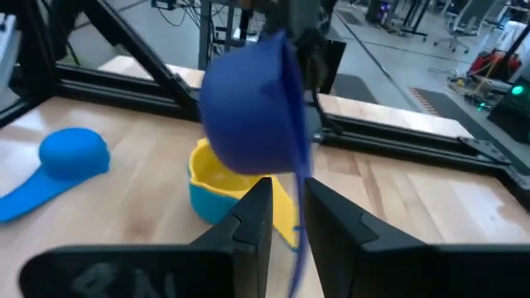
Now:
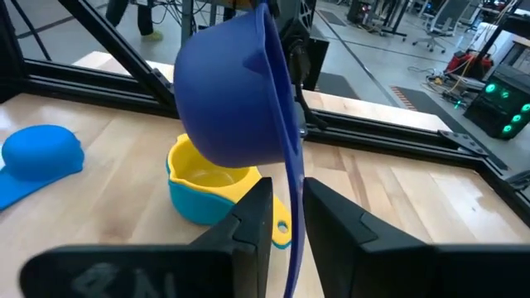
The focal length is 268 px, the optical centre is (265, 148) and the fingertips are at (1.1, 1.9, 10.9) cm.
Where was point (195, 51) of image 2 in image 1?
[220, 76]
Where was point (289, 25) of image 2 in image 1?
[307, 32]
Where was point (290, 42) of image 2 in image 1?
[307, 49]
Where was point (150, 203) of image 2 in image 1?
[171, 203]
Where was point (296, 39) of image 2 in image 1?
[313, 46]
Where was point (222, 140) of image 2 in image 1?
[242, 152]
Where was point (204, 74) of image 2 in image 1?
[226, 92]
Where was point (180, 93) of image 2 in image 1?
[207, 112]
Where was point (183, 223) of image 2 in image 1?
[201, 223]
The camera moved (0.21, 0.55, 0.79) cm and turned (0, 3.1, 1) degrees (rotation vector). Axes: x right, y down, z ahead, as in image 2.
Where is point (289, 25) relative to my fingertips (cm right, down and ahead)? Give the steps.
Match in image 1: (307, 32)
Lens distortion: small
Without the rotation = (307, 32) rotated by (0, -3.1, -1) degrees = (290, 32)
Shift in y = 32 - 25 = 7 px, too small to triangulate
Estimated depth ≈ 30.6 cm
Right of the camera = (x - centre x) × depth / focal length = (289 - 265) × 30.6 / 268 = 2.7 cm
Down from the camera = (y - centre y) × depth / focal length = (25 - 148) × 30.6 / 268 = -14.0 cm
Offset = (right, down, depth) - fingertips = (2.7, -14.0, 30.6) - (1.1, 1.9, 10.9) = (1.6, -15.9, 19.7) cm
Is that point where the fingertips would close? no
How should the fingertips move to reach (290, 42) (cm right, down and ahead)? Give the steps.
Match in image 1: (307, 49)
Lens distortion: small
Without the rotation = (307, 49) rotated by (0, -3.1, -1) degrees = (291, 49)
Shift in y = 49 - 42 = 7 px, too small to triangulate
Estimated depth ≈ 32.0 cm
Right of the camera = (x - centre x) × depth / focal length = (290 - 265) × 32.0 / 268 = 3.0 cm
Down from the camera = (y - centre y) × depth / focal length = (42 - 148) × 32.0 / 268 = -12.7 cm
Offset = (right, down, depth) - fingertips = (3.0, -12.7, 32.0) - (1.1, 1.9, 10.9) = (1.9, -14.6, 21.1) cm
Is that point where the fingertips would close? no
